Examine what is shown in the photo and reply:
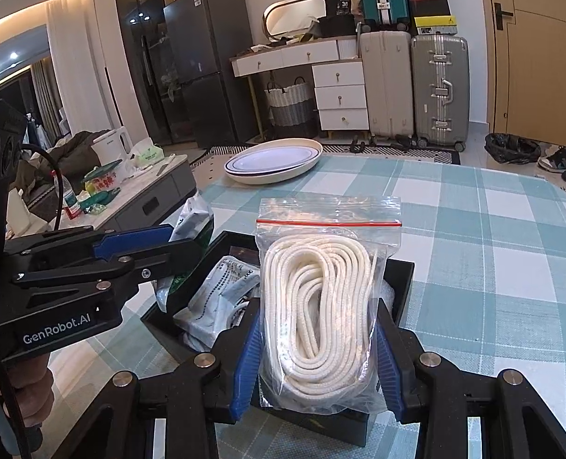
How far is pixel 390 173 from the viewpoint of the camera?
0.460m

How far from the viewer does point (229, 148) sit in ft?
7.568

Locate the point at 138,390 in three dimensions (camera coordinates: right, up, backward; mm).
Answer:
(-44, -46, -66)

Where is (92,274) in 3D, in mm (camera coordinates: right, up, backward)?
(-89, -20, -109)

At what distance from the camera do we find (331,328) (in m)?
0.105

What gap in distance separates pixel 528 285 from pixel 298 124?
1.964 m

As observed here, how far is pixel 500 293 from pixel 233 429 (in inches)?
10.77

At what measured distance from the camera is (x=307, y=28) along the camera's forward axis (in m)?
1.624

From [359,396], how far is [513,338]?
186 mm

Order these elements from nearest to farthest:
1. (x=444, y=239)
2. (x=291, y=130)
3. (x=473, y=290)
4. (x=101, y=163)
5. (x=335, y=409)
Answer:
1. (x=335, y=409)
2. (x=473, y=290)
3. (x=444, y=239)
4. (x=101, y=163)
5. (x=291, y=130)

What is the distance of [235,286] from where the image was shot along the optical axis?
0.665ft

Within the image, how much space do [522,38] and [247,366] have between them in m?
2.381

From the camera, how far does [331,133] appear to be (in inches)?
77.23

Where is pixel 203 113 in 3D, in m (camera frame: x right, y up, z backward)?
(-0.707, 0.999, -2.264)

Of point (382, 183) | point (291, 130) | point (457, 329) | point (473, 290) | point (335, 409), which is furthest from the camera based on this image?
point (291, 130)

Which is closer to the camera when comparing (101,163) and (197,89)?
(101,163)

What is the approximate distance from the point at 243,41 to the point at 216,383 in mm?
2588

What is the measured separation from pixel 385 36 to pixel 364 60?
210 mm

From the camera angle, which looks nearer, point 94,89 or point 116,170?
point 116,170

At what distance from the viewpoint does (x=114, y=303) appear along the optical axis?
0.338 ft

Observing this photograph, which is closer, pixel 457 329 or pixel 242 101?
pixel 457 329

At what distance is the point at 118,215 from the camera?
86.8 cm

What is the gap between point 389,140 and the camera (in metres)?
1.724
